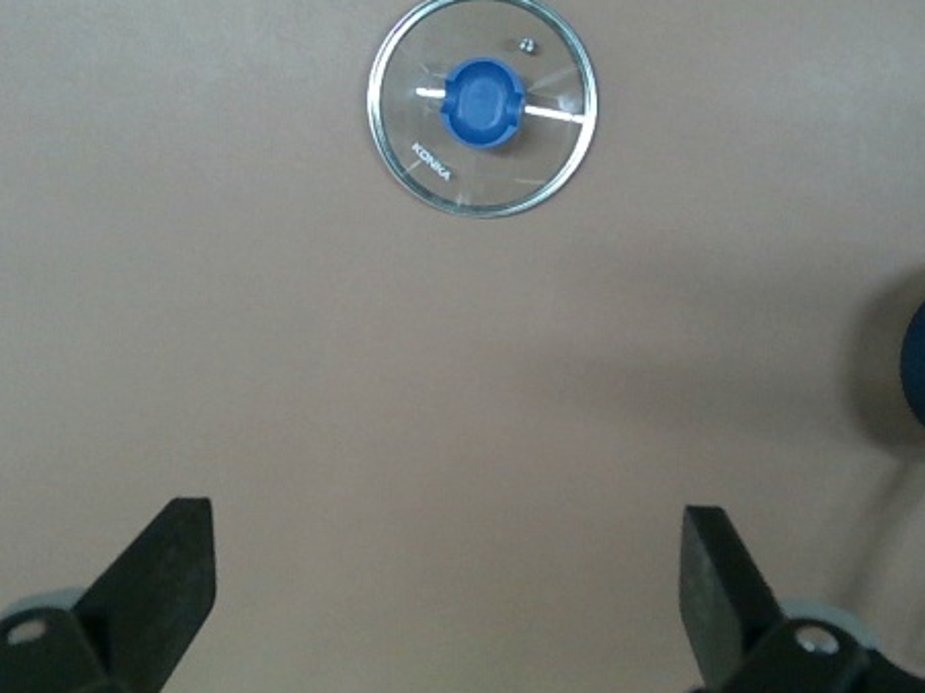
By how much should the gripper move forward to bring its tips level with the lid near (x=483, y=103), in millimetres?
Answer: 399 millimetres
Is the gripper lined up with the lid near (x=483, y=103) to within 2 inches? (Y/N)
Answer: N
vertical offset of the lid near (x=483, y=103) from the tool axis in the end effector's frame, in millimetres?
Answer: up 130 millimetres
